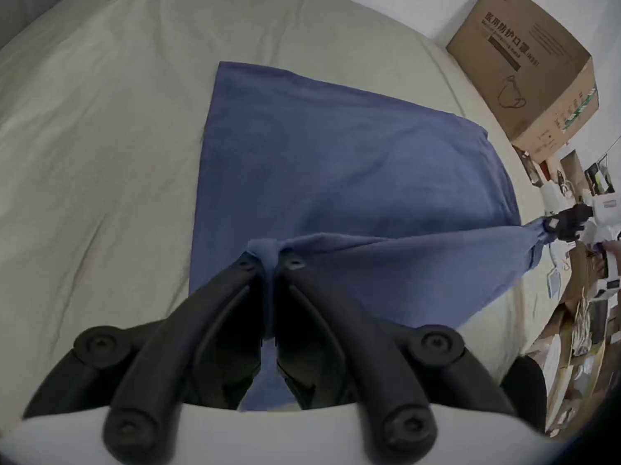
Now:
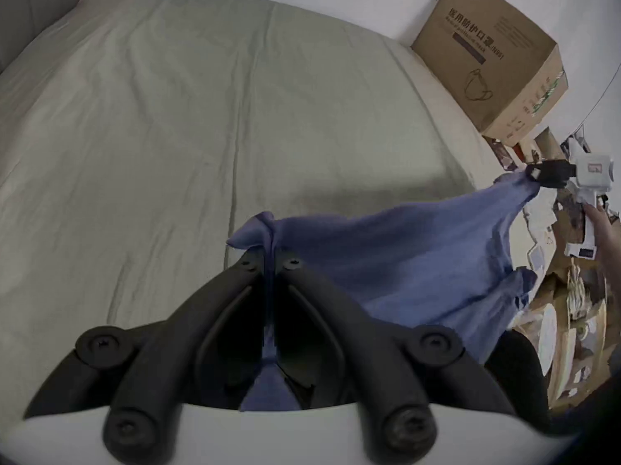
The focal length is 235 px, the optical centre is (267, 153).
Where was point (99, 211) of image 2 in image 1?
[96, 148]
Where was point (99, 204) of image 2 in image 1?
[98, 141]
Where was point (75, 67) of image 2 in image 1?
[101, 20]
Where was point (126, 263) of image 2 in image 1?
[112, 206]
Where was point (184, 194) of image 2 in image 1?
[192, 140]
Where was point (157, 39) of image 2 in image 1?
[187, 3]
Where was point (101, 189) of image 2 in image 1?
[104, 127]
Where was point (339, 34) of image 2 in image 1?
[374, 23]
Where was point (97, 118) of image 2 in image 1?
[114, 62]
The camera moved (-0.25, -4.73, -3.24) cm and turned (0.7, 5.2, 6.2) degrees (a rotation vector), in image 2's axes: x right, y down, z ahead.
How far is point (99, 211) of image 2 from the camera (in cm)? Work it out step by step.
Match in image 1: (96, 148)
Lens distortion: too large to triangulate
Depth ≈ 21.3 cm
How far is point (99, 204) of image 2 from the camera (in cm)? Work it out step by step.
Match in image 1: (98, 141)
Lens distortion: too large to triangulate
Depth ≈ 21.7 cm
